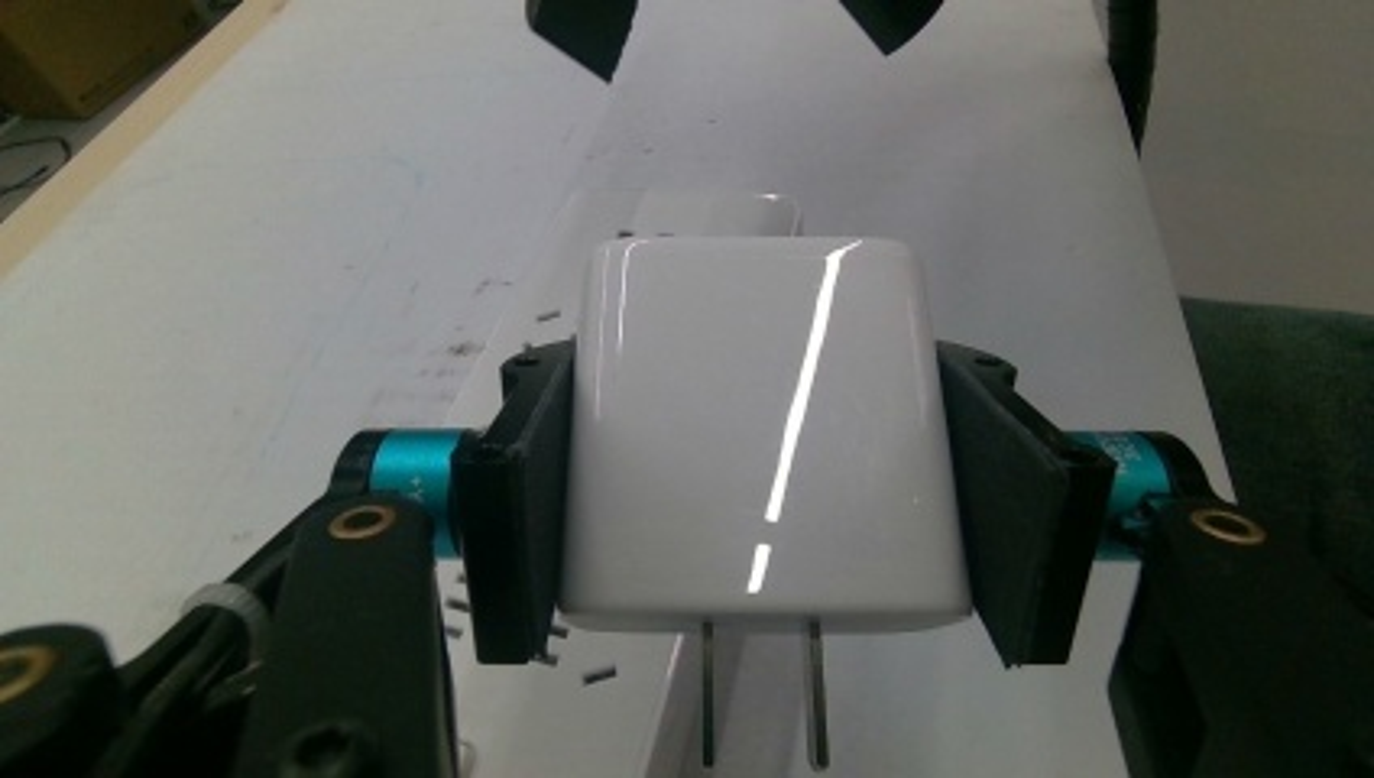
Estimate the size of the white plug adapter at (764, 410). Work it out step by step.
True span ≈ 4.6 cm
Edge pixels: (764, 238), (764, 627)
Span in pixels = 627 − 238 = 389 px
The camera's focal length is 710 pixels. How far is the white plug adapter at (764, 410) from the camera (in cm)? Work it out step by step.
Depth = focal length × true span / span in pixels = 710 × 4.6 / 389 = 8.4 cm
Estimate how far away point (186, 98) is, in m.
0.432
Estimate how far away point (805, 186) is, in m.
0.291
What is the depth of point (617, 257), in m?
0.089
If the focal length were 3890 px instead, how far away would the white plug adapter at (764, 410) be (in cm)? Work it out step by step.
Depth = focal length × true span / span in pixels = 3890 × 4.6 / 389 = 46.0 cm
